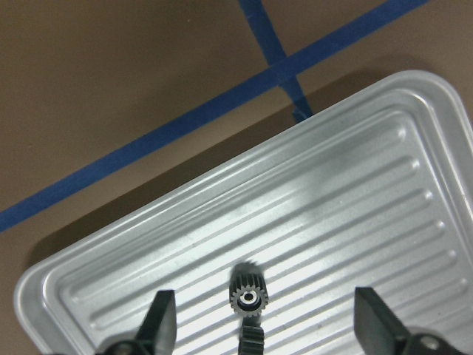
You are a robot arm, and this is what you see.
What's the straight-line gap from fingertip to the small dark toothed bearing gear at [248, 293]? I need it in inches. Number only.
=> 1.4
From the wrist camera, does the ribbed metal tray at [353, 199] show up left or right of the gripper?
=> right
What is the projected distance from the fingertips to the ribbed metal tray at [353, 199] along the approach direction? I need it in inches. Number only.
=> 1.4
Looking at this wrist-camera photo, should the end effector go up or down to be pointed right at the ribbed metal tray at [353, 199]?
=> up
